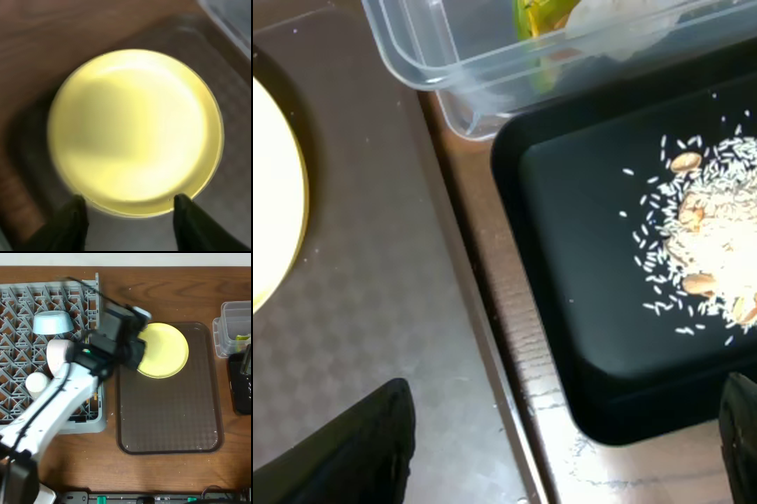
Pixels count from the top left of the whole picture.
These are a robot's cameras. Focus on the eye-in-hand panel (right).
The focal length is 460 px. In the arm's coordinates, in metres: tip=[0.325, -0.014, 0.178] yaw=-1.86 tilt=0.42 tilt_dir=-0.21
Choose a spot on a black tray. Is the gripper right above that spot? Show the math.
Black tray: pixel (577, 183)
Going straight down, the gripper lands at: (570, 302)
Offset right in the picture ≈ 0.003 m
Offset up in the picture ≈ 0.074 m
Picture right, in the arm's axes = (cos(yaw), sin(yaw)) = (cos(-1.86), sin(-1.86)) = (-0.285, -0.958)
Picture up, in the arm's axes = (-sin(yaw), cos(yaw)) = (0.958, -0.285)
Move = offset right · picture right + offset up · picture up = 0.003 · (-0.285, -0.958) + 0.074 · (0.958, -0.285) = (0.070, -0.024) m
New position = tip + move = (0.325, -0.014) + (0.070, -0.024) = (0.395, -0.038) m
Length of the move = √(0.070² + (-0.024)²) = 0.074 m
Lined up (within 0.02 m)? 0.074 ≥ 0.02, so no
